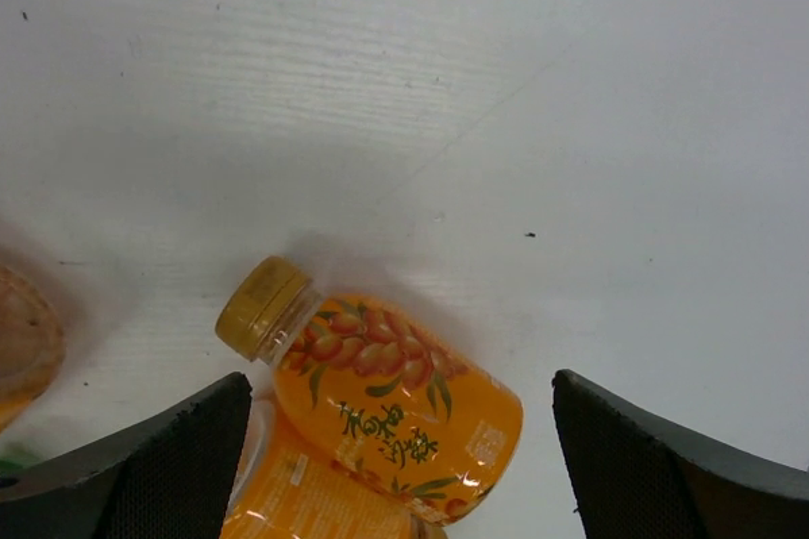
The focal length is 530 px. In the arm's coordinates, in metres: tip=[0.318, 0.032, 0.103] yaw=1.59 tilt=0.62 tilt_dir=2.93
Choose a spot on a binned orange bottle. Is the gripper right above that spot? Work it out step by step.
Binned orange bottle: at (301, 515)
Where the gripper would land: (381, 320)
Gap right in the image: about -0.031 m
Gap up in the image: about -0.072 m
Image right, in the arm's axes = (cos(yaw), sin(yaw)) = (cos(1.59), sin(1.59)) = (-0.019, 1.000)
Image up, in the arm's axes = (-sin(yaw), cos(yaw)) = (-1.000, -0.019)
Move = gap right * image right + gap up * image up = -0.031 * (-0.019, 1.000) + (-0.072) * (-1.000, -0.019) = (0.073, -0.030) m
Target = tip + move = (0.318, 0.032) + (0.073, -0.030) = (0.391, 0.002) m
Distance to move = sqrt(0.073^2 + (-0.030)^2) = 0.079 m
Lined up (within 0.02 m)? 0.079 >= 0.02, so no
